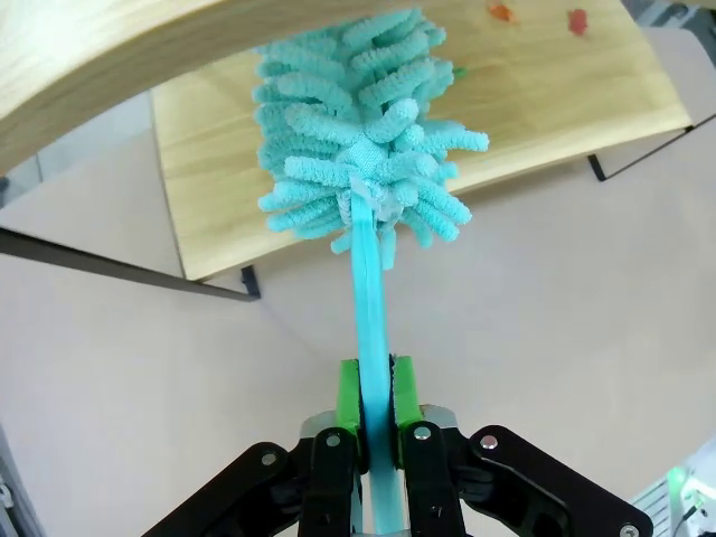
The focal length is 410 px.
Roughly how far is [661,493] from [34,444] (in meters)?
0.976

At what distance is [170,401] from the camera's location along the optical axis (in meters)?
0.367

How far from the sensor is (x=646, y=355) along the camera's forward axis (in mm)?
388

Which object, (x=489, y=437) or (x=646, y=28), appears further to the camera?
(x=646, y=28)

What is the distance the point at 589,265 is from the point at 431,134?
35.5cm

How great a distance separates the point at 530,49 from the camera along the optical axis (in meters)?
0.248

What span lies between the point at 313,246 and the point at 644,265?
1.257ft

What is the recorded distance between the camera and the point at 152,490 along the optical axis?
13.98 inches

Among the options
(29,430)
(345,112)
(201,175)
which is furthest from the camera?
(29,430)

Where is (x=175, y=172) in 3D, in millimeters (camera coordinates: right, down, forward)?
(-111, -61, 224)

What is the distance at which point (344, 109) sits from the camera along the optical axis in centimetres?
11.9

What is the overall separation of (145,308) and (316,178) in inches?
13.15

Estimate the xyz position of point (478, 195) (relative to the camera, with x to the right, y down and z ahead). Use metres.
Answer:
(0.122, -0.081, 0.400)

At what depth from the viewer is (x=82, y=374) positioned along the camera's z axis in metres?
0.365

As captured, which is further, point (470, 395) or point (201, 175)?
point (470, 395)

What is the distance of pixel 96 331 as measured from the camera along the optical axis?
1.215 ft

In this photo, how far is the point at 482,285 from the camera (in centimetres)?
39.0

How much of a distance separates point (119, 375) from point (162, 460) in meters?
0.100

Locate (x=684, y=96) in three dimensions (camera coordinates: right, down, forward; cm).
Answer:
(49.5, -27.0, 43.0)

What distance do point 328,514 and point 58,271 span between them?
1.485ft

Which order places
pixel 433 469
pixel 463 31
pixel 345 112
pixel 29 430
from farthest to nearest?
pixel 29 430
pixel 463 31
pixel 345 112
pixel 433 469

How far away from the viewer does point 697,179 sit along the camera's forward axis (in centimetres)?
41.6

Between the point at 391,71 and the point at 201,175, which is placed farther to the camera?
the point at 201,175
